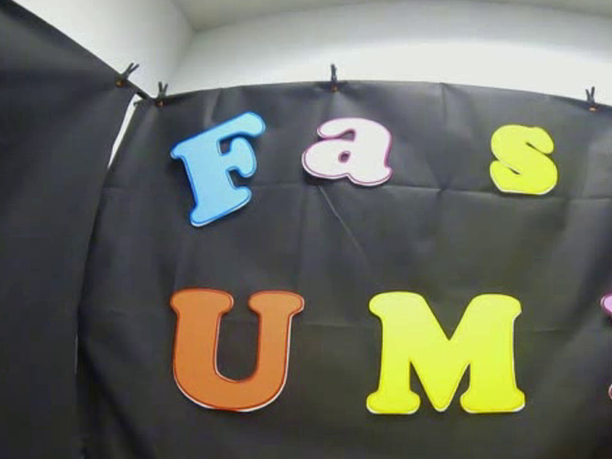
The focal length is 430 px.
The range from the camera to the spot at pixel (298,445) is 29.0 inches.
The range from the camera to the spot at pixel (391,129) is 43.1 inches.
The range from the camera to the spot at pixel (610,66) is 52.7 inches.
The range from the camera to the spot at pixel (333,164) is 42.0 inches.
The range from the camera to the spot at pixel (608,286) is 30.8 inches.
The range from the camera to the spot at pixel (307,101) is 46.1 inches.
